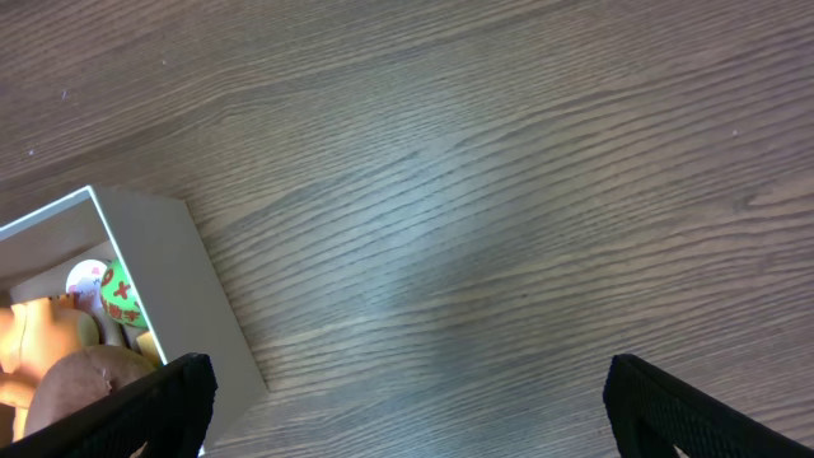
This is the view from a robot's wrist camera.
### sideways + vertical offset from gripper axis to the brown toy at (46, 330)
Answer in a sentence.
The gripper should go 266 mm to the left and 124 mm down.

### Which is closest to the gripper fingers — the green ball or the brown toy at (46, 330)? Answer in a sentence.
The green ball is the closer one.

